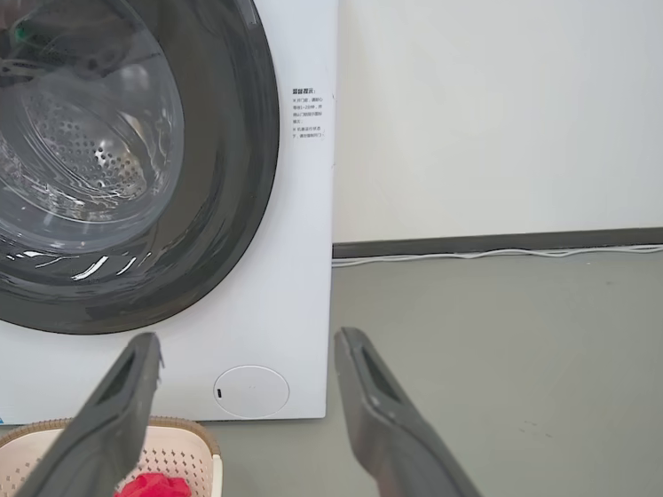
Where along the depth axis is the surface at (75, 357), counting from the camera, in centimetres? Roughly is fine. 56 centimetres
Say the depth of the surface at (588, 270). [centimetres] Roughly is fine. 103 centimetres
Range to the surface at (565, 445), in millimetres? 659 millimetres
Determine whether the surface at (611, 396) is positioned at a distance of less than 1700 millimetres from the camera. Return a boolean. true
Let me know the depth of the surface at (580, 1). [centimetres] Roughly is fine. 86 centimetres
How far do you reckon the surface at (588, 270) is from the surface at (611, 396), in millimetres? 357 millimetres
